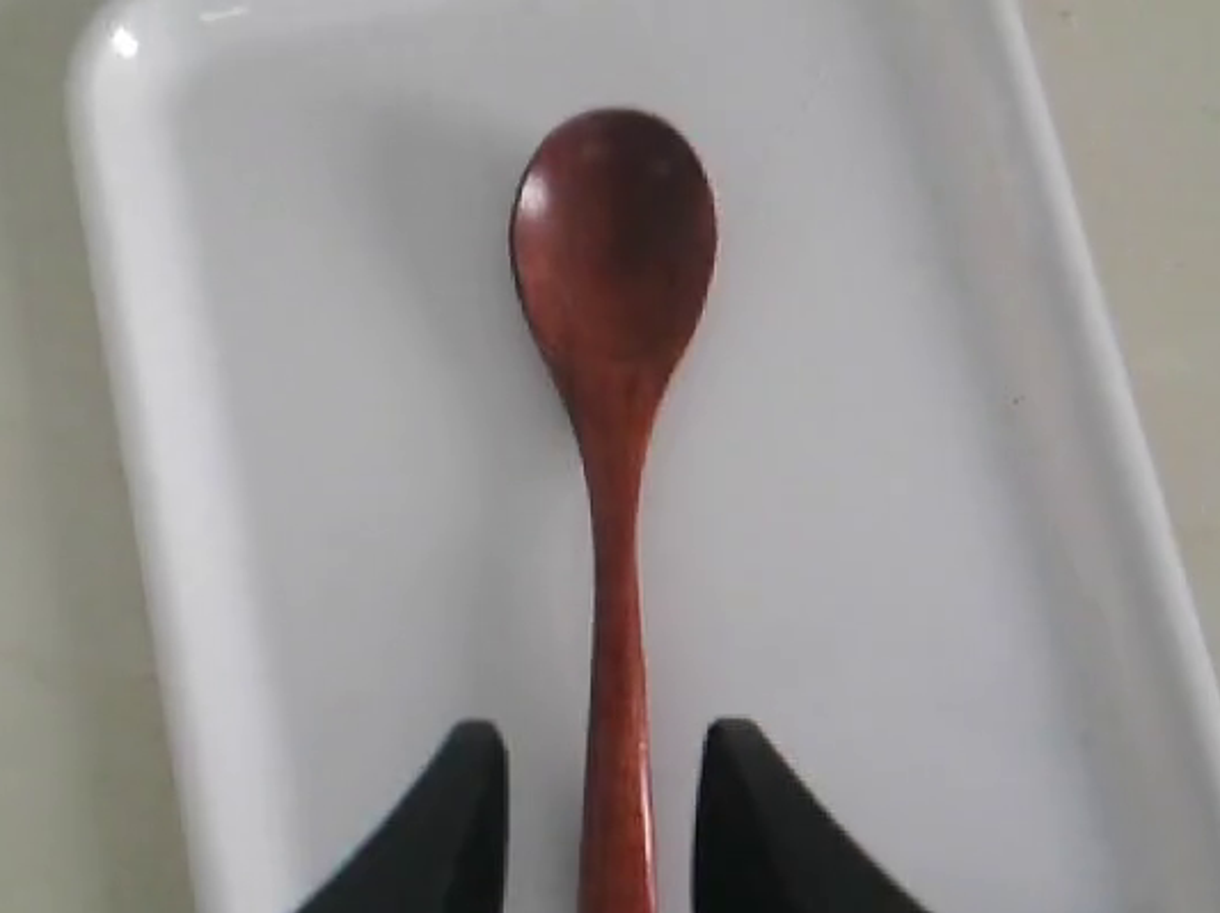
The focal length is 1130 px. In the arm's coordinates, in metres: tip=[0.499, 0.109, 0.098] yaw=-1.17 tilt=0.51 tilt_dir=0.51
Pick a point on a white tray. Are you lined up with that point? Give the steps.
White tray: pixel (907, 550)
Where the gripper would land: (626, 745)
Gap right in the image ≈ 0.056 m
Gap up in the image ≈ 0.039 m
Image right, in the arm's axes = (cos(yaw), sin(yaw)) = (cos(-1.17), sin(-1.17)) = (0.390, -0.921)
Image up, in the arm's axes = (-sin(yaw), cos(yaw)) = (0.921, 0.390)
Move = gap right * image right + gap up * image up = 0.056 * (0.390, -0.921) + 0.039 * (0.921, 0.390) = (0.058, -0.036) m
Target = tip + move = (0.499, 0.109) + (0.058, -0.036) = (0.557, 0.073) m
Distance to move = sqrt(0.058^2 + (-0.036)^2) = 0.068 m
Lined up (within 0.02 m)? 0.068 >= 0.02, so no
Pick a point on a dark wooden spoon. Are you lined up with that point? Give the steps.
Dark wooden spoon: pixel (612, 234)
Where the gripper would land: (626, 745)
Gap right in the image ≈ -0.005 m
Gap up in the image ≈ 0.099 m
Image right, in the arm's axes = (cos(yaw), sin(yaw)) = (cos(-1.17), sin(-1.17)) = (0.390, -0.921)
Image up, in the arm's axes = (-sin(yaw), cos(yaw)) = (0.921, 0.390)
Move = gap right * image right + gap up * image up = -0.005 * (0.390, -0.921) + 0.099 * (0.921, 0.390) = (0.089, 0.043) m
Target = tip + move = (0.499, 0.109) + (0.089, 0.043) = (0.588, 0.152) m
Distance to move = sqrt(0.089^2 + 0.043^2) = 0.099 m
Lined up (within 0.02 m)? 0.099 >= 0.02, so no
